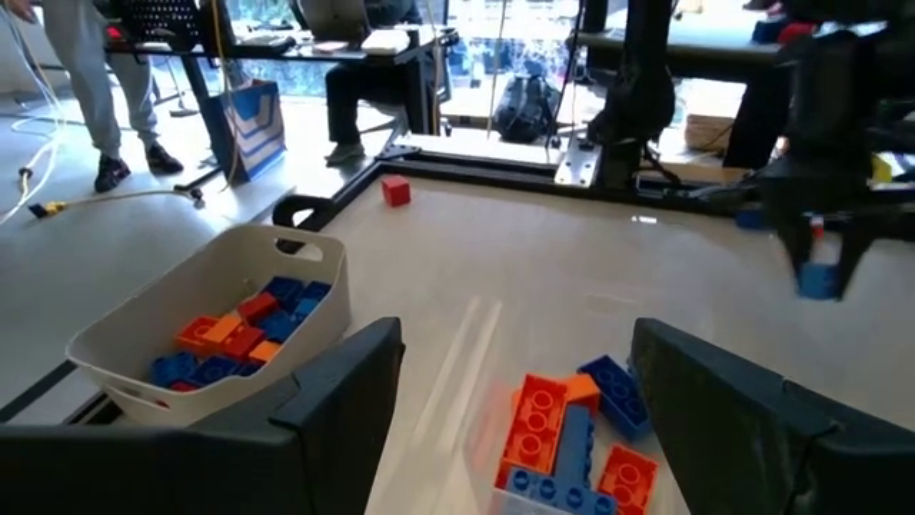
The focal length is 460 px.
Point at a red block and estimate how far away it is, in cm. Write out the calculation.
Location: (259, 306)
Edges: (242, 317), (272, 298)
Apparent span = sqrt((272 - 242)**2 + (317 - 298)**2) = 36 px
Actual span ~ 3.1 cm
Distance from the camera = focal length * actual span / apparent span = 460 * 3.1 / 36 = 39.6 cm
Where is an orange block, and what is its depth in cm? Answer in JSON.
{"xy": [220, 331], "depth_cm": 40.9}
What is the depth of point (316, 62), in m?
1.904
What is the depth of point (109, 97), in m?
2.475
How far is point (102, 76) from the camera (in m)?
2.383
